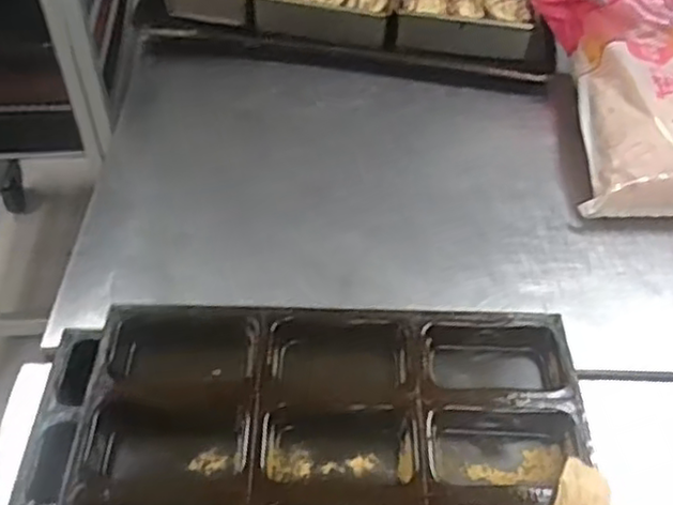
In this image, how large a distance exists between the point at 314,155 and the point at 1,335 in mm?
1018

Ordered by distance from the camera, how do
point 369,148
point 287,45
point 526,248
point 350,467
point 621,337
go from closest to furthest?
1. point 350,467
2. point 621,337
3. point 526,248
4. point 369,148
5. point 287,45

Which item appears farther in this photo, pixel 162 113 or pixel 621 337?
pixel 162 113

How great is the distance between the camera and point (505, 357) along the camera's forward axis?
2.090 feet

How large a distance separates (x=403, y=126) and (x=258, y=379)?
0.448m

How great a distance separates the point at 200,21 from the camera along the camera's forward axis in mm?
1010

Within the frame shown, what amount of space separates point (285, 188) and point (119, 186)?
0.190 m

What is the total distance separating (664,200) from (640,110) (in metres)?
0.106

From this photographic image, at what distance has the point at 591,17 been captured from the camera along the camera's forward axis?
932mm

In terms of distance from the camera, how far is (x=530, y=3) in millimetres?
980

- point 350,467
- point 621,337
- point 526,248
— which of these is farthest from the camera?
point 526,248

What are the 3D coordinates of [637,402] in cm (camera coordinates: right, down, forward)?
(29.3, 14.7, 68.9)

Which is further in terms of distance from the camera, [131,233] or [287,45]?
[287,45]

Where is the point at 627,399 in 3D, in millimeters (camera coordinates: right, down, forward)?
(285, 144, 692)

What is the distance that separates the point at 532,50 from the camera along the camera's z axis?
3.221 ft

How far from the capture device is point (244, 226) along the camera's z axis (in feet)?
2.687

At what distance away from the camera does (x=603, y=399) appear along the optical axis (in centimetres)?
69.2

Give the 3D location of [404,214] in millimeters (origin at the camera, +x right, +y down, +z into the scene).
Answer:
(77, -42, 810)

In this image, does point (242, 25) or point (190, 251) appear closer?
point (190, 251)

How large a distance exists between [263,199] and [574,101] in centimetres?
40.9

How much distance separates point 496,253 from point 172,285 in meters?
0.347

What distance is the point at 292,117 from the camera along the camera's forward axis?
36.67 inches

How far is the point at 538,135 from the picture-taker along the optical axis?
87.8cm
